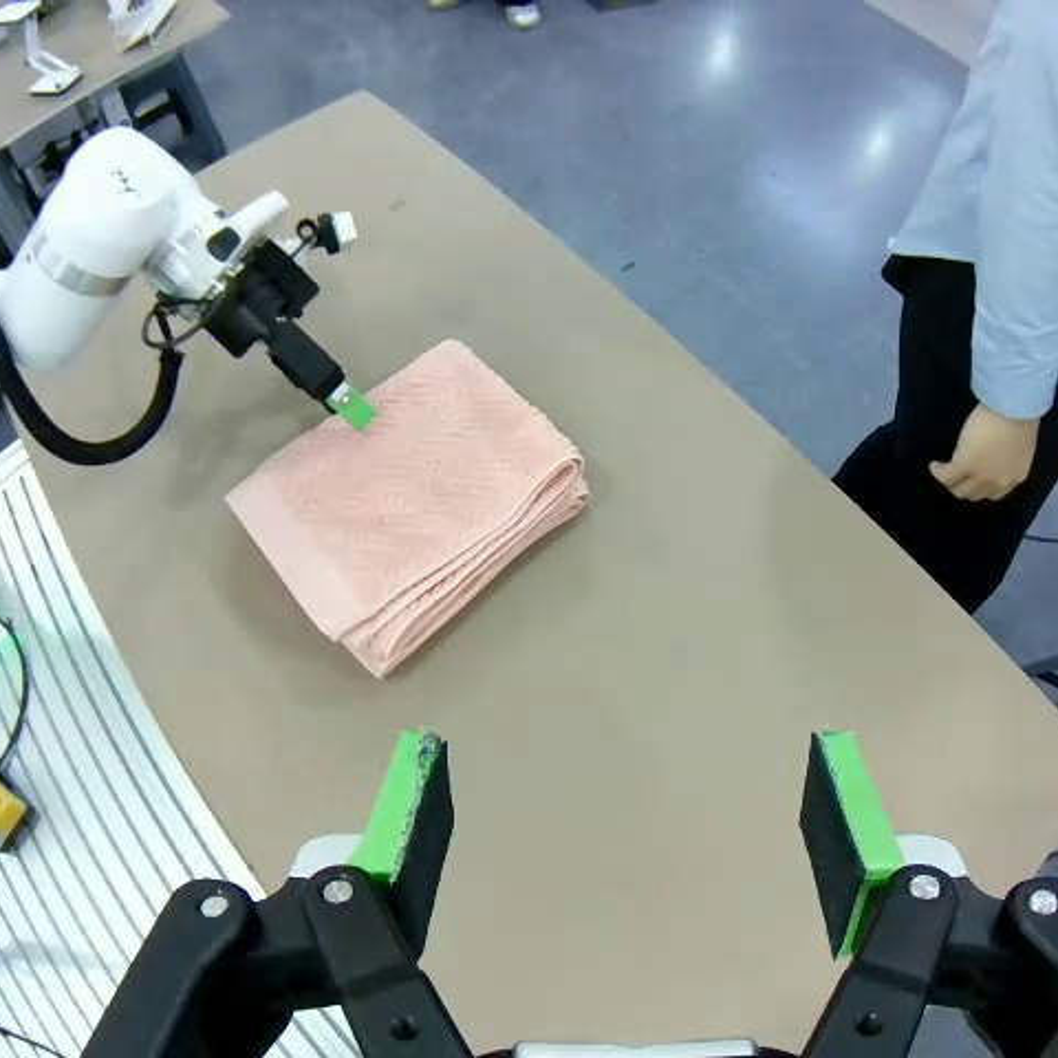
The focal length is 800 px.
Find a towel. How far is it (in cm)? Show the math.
Location: (413, 503)
Edges: (294, 594), (525, 402)
Size in the image = sqrt((525 - 294)**2 + (594 - 402)**2) = 300 px
Physical size ~ 24.5 cm
Distance from the camera = focal length * physical size / size in the image = 800 * 24.5 / 300 = 65.3 cm
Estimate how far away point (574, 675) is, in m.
0.624
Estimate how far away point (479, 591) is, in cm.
64.9
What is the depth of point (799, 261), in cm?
202.3
